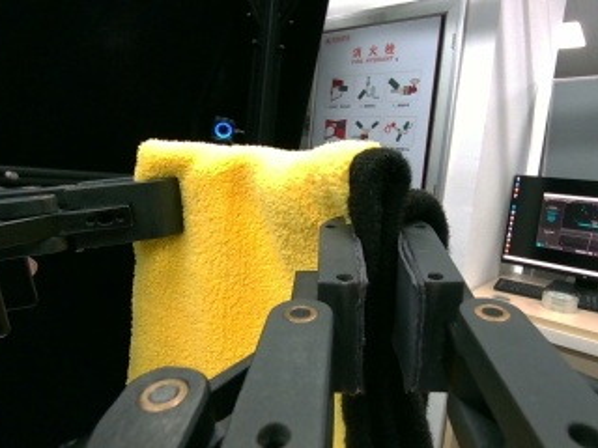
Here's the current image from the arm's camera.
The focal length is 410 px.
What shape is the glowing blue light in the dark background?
The glowing blue light is shaped like a ring.
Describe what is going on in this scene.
A dark gripper in the foreground is holding a cloth that is yellow on one part and black on another, and another dark gripper on the left is holding the yellow part. Behind them are a fire hydrant sign on the wall and a desk with a monitor and keyboard, while the left side of the background is mostly black.
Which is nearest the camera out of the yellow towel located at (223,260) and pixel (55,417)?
yellow towel located at (223,260)
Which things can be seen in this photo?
The photo shows dark grippers, a yellow and black cloth, a fire hydrant sign, a blue light, a monitor, a keyboard and a desk.
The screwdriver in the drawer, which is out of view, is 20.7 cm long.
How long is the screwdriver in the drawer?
The screwdriver in the drawer is 20.7 cm long.
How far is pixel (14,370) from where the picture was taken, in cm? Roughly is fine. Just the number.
136
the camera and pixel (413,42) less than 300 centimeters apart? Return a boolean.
true
